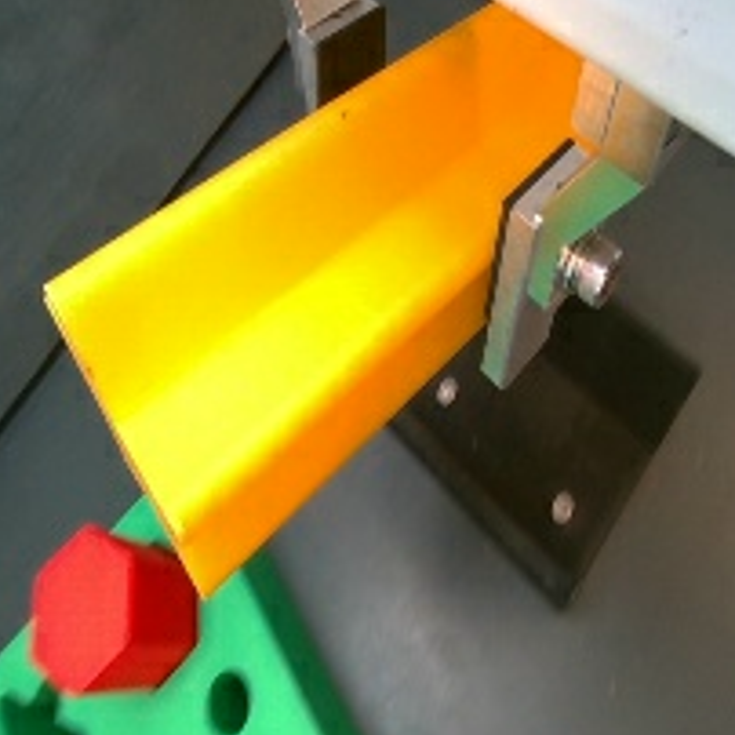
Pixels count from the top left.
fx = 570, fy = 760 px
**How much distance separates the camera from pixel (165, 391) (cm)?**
Looks like 10.8 centimeters.

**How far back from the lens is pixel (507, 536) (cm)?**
That's 23.9 centimeters.

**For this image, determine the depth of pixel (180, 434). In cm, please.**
Roughly 10.3 centimeters.

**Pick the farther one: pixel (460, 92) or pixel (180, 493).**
Pixel (460, 92) sits farther back.

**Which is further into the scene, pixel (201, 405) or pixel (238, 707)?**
The farther one is pixel (238, 707).

